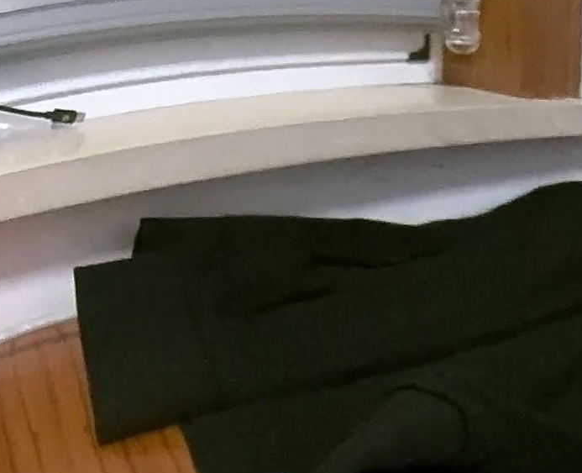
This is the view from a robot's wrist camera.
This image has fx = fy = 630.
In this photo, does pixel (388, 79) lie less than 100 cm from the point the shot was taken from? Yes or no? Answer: Yes
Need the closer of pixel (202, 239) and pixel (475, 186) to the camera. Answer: pixel (202, 239)
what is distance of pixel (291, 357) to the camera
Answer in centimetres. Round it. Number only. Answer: 30
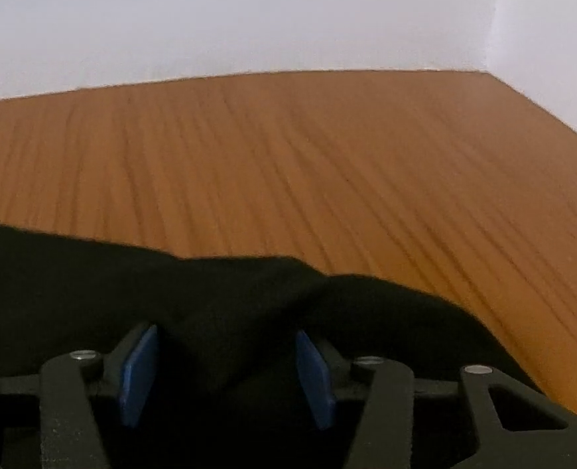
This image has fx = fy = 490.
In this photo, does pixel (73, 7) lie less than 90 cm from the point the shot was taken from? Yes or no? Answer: Yes
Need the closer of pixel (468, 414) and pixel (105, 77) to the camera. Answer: pixel (468, 414)
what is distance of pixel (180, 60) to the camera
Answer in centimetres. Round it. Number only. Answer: 42
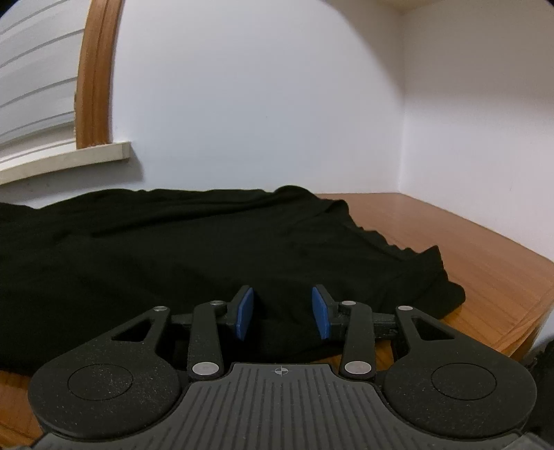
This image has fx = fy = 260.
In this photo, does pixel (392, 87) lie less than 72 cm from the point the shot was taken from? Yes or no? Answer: Yes
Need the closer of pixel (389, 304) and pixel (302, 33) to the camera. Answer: pixel (389, 304)
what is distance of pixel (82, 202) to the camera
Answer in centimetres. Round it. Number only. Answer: 33
